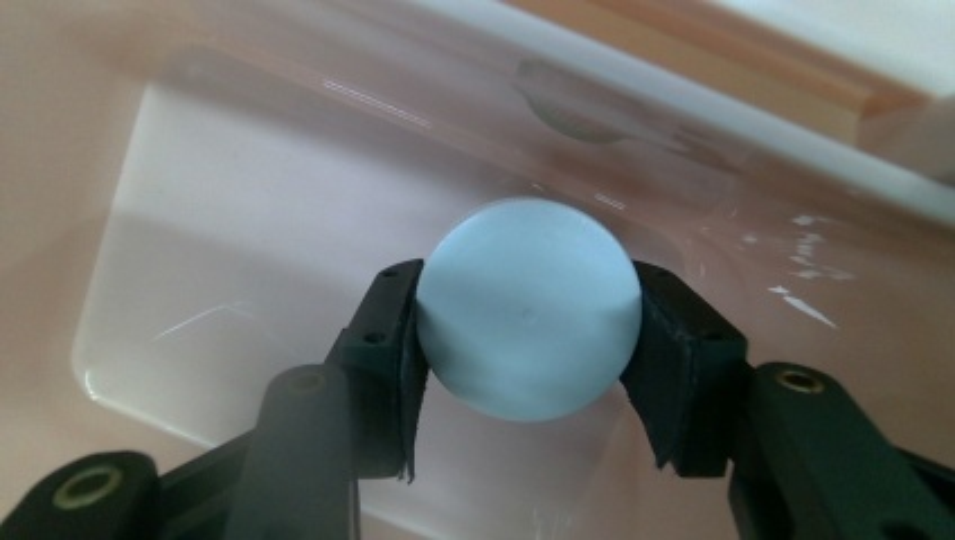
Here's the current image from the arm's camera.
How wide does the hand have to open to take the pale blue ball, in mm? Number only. 40
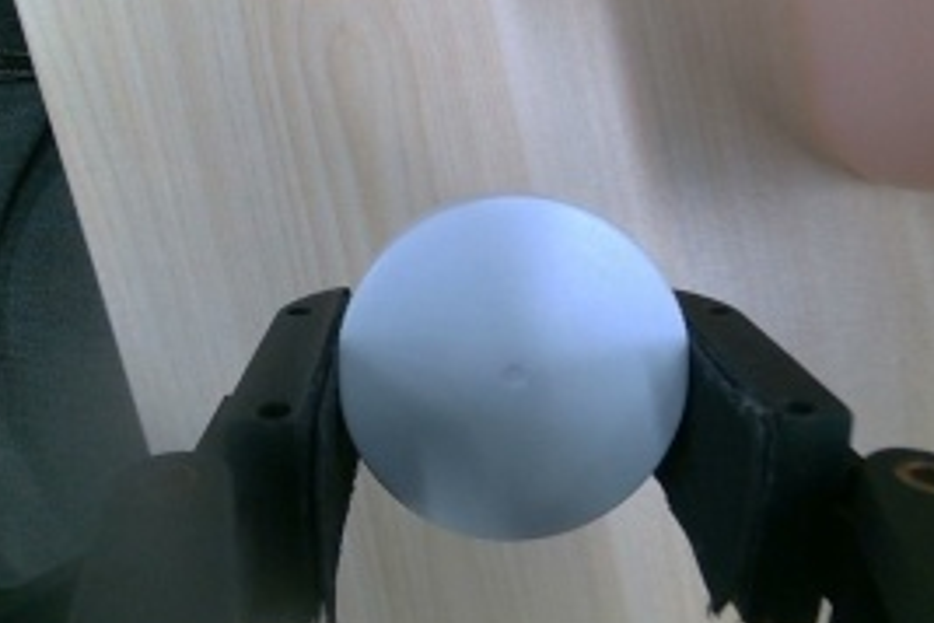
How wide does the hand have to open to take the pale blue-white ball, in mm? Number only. 40
